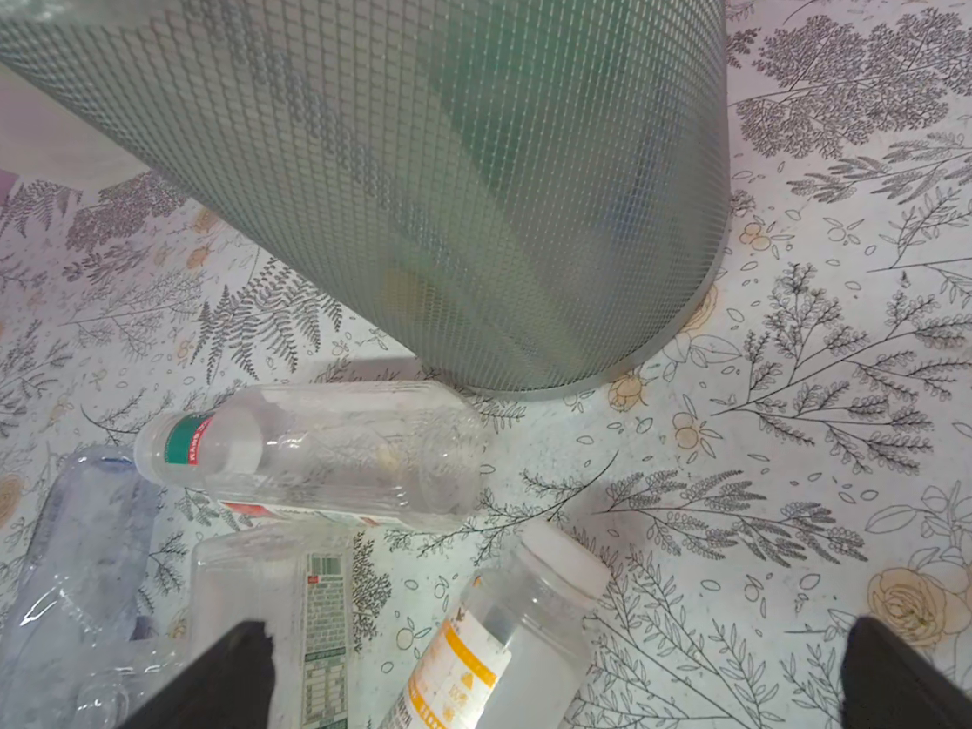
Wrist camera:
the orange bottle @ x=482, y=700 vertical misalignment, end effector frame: down by 120 mm
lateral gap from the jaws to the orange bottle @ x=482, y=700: left by 29 mm
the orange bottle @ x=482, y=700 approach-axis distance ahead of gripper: 71 mm
